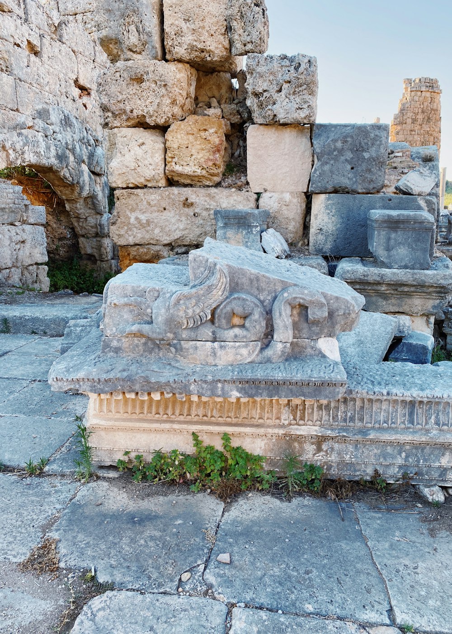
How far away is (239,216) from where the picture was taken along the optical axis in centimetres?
421

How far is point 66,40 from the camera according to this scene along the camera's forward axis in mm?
9172

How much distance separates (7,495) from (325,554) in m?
1.49

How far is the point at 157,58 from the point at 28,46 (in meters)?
4.93

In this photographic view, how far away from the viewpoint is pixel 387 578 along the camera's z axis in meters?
1.70

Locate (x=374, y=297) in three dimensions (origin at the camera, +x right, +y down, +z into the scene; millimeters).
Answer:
(1256, -165, 3900)

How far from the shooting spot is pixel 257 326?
2039 mm

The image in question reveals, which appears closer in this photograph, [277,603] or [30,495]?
[277,603]

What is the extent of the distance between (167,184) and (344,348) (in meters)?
2.98

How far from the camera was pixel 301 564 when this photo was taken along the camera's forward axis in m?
1.76

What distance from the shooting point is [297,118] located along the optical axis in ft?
14.4

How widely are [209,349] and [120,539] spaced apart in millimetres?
870

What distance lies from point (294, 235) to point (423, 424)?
2958 mm

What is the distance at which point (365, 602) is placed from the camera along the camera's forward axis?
160 cm

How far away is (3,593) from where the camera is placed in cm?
162

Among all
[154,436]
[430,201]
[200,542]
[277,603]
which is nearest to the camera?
[277,603]

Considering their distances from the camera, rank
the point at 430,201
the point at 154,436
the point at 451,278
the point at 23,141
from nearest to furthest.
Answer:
the point at 154,436
the point at 451,278
the point at 430,201
the point at 23,141

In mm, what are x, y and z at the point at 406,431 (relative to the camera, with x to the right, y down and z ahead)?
(866, 548, 2211)

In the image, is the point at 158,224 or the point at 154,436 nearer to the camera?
the point at 154,436

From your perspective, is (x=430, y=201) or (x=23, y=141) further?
(x=23, y=141)

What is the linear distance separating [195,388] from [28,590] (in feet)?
3.15

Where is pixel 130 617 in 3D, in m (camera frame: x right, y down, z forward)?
(-0.31, 0.99, 1.52)

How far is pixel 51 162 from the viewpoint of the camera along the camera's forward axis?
8.27m
